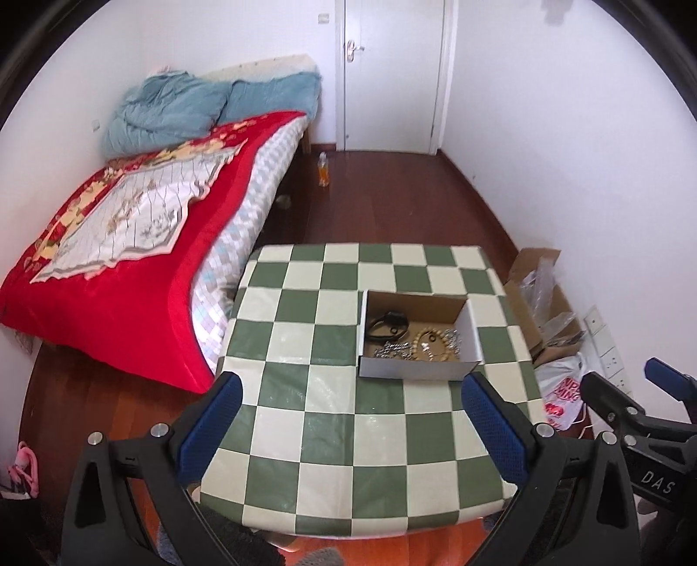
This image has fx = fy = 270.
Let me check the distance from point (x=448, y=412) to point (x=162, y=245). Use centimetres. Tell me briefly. Straight-line distance, point (x=448, y=412) to point (x=162, y=245): 69.9 centimetres.
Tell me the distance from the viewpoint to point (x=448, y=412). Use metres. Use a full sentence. Looking through the camera, point (x=448, y=412) is about 0.371 metres away.
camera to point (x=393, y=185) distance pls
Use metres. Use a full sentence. Looking through the camera, point (x=393, y=185) is about 1.753 metres away.
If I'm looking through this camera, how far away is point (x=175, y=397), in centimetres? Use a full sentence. Looking through the camera, point (x=175, y=397) is about 78.5 centimetres away.
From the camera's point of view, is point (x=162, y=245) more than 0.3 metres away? yes
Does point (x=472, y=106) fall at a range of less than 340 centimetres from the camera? yes
